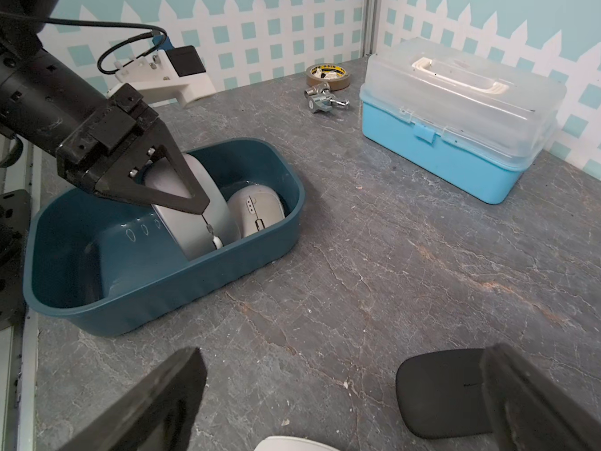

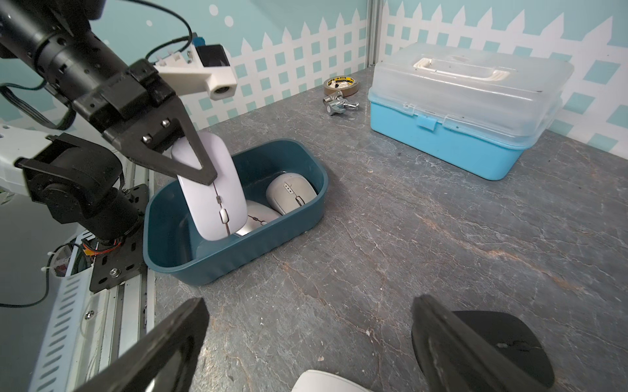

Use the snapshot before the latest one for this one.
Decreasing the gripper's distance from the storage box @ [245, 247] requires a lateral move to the left.
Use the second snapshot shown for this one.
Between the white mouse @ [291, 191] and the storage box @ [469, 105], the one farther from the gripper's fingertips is the storage box.
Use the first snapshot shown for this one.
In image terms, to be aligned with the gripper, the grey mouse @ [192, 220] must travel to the right.
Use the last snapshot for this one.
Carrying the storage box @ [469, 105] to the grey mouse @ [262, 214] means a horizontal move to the left in the frame.
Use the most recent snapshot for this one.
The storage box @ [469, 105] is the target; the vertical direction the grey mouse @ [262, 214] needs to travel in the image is up.
